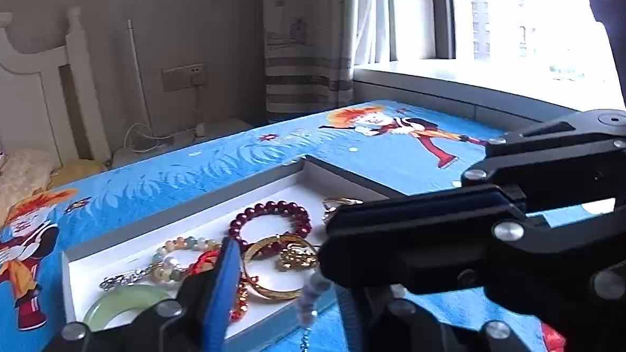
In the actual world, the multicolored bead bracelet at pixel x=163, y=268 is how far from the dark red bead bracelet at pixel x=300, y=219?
~132 mm
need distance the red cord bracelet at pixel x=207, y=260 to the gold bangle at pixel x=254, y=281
approx 40 mm
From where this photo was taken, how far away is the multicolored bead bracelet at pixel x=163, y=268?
Somewhere near 253 mm.
